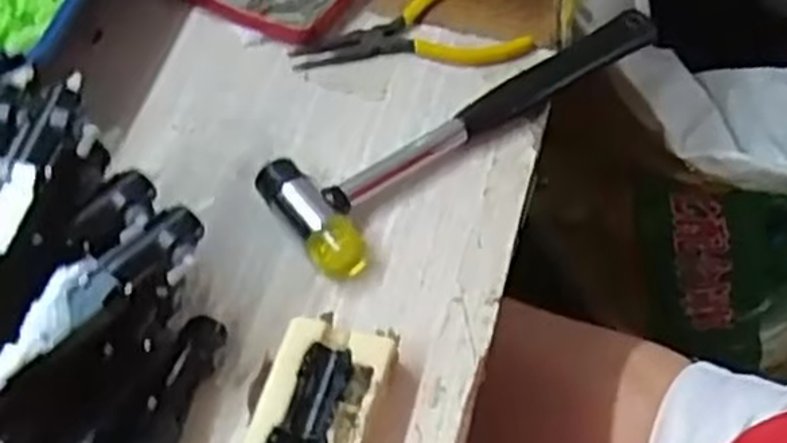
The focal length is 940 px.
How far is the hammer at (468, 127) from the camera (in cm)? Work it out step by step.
Opposite edges: (266, 205), (654, 41)
Actual size parallel to the image plane ~ 21.4 cm
Size in the image = sqrt((654 - 266)**2 + (205 - 41)**2) = 421 px
Distance from the camera = focal length * actual size / size in the image = 940 * 21.4 / 421 = 47.8 cm
